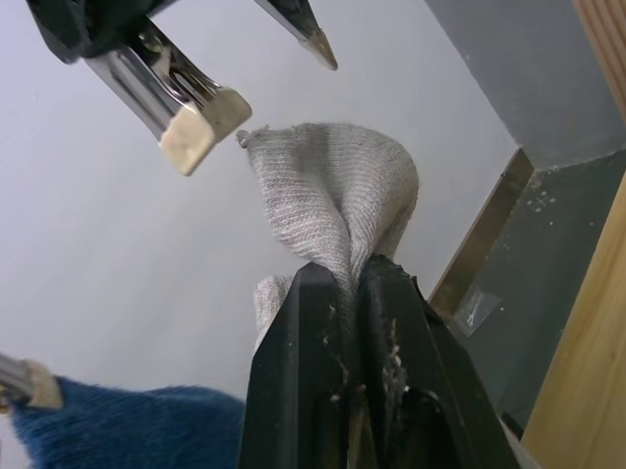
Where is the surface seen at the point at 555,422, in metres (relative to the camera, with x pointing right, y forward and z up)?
(0.117, 0.189, -0.090)

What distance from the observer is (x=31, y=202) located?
62.6 cm

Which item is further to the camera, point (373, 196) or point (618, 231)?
point (618, 231)

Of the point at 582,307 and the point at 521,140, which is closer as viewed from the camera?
the point at 582,307

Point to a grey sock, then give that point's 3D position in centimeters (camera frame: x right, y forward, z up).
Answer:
(334, 190), at (0.6, 10.6, 1.2)

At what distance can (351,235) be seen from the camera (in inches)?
3.75

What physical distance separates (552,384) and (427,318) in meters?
0.175

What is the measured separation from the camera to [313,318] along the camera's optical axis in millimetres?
69

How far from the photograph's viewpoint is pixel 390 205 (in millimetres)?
104

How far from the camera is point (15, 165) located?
612mm

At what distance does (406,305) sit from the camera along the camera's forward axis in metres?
0.071

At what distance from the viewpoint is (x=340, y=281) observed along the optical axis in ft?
0.277

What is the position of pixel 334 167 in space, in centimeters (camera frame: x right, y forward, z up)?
(0.6, 10.9, 1.8)

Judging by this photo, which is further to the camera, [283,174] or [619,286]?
[619,286]

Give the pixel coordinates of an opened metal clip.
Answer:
(183, 100)

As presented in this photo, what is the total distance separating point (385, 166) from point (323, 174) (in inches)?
0.68

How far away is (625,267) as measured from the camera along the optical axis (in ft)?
0.672

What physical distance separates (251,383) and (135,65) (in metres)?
0.090
